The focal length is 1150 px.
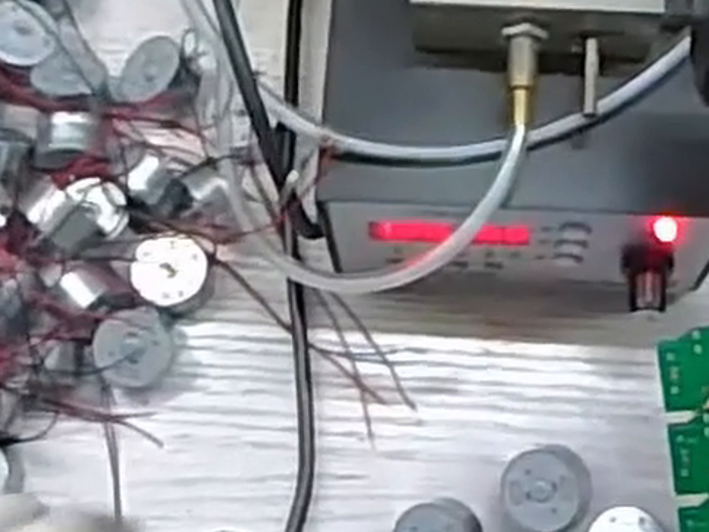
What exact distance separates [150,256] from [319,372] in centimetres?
6.3

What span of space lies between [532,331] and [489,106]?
0.086m

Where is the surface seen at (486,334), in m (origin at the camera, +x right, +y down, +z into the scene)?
(0.041, 0.021, 0.355)

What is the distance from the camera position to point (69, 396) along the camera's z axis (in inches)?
13.93

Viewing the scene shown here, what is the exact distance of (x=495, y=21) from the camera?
0.968ft

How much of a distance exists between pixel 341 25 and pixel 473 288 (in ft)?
0.310

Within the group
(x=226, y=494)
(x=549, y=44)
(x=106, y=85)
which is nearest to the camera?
(x=549, y=44)

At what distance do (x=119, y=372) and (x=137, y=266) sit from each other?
33 millimetres

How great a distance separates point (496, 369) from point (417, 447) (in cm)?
3.4

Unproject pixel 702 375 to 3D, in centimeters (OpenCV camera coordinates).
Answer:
(9.3, 2.9, 30.2)

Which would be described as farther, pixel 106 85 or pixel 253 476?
pixel 106 85

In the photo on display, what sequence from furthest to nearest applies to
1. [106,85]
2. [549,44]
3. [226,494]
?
[106,85]
[226,494]
[549,44]

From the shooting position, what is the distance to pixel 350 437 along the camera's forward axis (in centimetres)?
34.9

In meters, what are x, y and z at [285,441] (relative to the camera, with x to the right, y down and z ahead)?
(-0.021, 0.053, 0.348)

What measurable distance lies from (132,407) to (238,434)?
34mm

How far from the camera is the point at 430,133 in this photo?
30.2 cm

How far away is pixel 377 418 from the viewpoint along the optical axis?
0.351 m

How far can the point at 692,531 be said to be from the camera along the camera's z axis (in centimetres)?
29.8

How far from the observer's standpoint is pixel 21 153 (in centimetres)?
36.7

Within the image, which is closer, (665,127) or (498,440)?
(665,127)

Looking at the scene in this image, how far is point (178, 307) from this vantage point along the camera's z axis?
1.183 ft

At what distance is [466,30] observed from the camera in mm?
298
